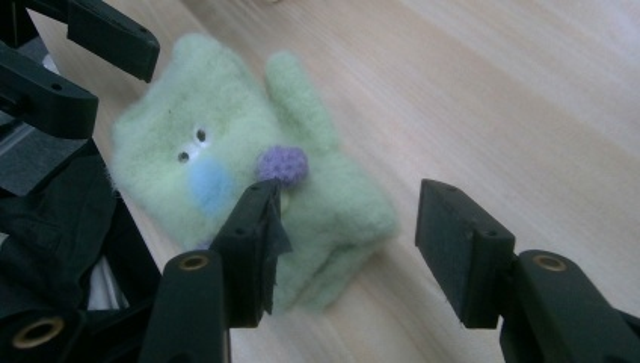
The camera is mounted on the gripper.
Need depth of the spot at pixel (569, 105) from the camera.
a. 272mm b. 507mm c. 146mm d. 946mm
c
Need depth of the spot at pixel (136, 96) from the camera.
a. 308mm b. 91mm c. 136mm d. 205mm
d
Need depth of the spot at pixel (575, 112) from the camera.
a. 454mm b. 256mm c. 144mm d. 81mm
c
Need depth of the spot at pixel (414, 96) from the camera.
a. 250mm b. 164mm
b
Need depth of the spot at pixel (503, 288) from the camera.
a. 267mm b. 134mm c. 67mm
c
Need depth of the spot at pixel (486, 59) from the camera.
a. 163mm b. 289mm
a
